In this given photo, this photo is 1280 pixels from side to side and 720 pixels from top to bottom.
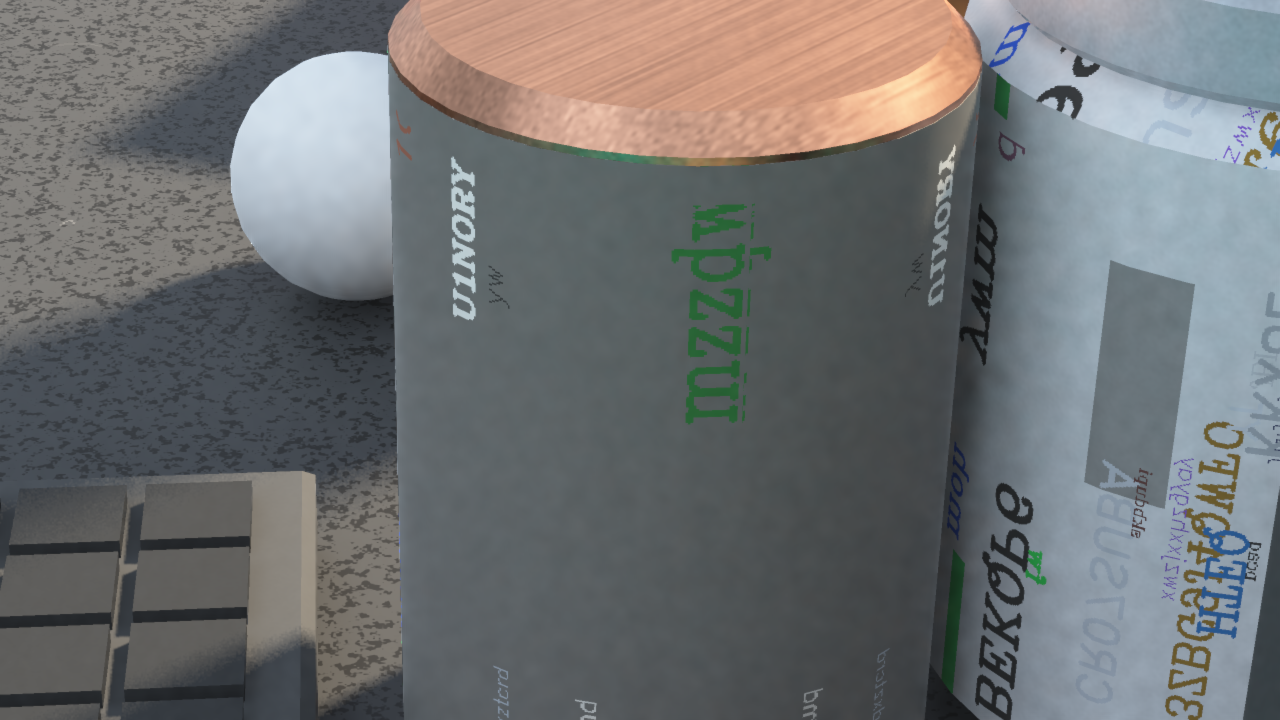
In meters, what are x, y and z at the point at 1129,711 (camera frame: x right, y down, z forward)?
(0.065, 0.047, 0.356)

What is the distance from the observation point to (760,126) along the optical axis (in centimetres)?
30.2

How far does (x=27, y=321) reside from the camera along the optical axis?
0.490m

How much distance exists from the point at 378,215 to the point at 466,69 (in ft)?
0.536

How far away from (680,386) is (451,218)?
0.111ft

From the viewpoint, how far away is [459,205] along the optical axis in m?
0.315

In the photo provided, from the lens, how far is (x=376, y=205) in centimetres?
47.3

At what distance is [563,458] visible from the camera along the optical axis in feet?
1.055

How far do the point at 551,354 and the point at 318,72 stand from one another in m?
0.179

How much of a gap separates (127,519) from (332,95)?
0.340 feet

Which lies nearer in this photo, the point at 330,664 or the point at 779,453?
the point at 779,453

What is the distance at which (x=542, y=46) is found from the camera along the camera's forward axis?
0.318 m

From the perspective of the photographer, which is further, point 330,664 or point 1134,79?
point 330,664

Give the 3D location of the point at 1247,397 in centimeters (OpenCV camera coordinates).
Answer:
(7.5, 0.5, 33.0)

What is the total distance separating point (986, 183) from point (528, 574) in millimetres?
79

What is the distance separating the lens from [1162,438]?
337 mm

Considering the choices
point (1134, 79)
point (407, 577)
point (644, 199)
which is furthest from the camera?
point (407, 577)

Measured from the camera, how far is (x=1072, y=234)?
33.4cm

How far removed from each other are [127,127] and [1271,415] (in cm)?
30.9

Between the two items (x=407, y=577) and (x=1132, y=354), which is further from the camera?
(x=407, y=577)

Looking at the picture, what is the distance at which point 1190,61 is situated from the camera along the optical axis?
318 mm

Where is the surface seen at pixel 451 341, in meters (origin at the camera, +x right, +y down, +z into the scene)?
(-0.023, -0.002, 0.325)

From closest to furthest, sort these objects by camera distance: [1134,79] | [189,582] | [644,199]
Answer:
[644,199]
[1134,79]
[189,582]
